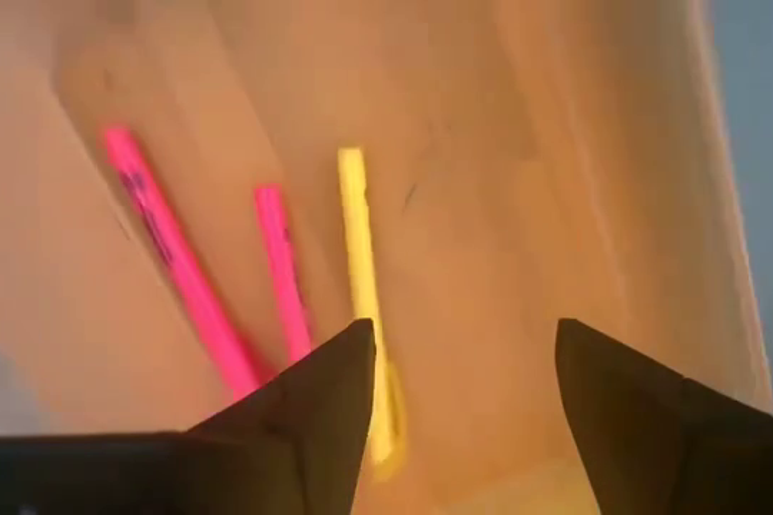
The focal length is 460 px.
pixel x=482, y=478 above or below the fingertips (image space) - below
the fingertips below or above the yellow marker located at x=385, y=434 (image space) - above
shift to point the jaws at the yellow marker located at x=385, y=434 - 3 cm to the left, then 8 cm down
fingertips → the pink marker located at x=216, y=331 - 11 cm
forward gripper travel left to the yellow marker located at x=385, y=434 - 6 cm
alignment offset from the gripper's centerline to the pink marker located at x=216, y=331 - 9 cm to the left, then 3 cm down
